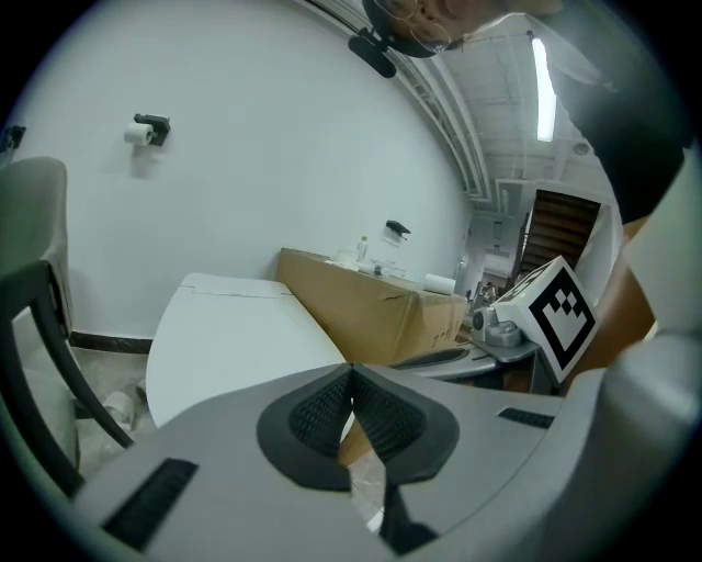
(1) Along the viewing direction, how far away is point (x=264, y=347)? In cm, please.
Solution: 30.1 cm
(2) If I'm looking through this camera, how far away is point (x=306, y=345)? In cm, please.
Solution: 35.4 cm
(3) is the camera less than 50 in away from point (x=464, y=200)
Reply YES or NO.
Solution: NO
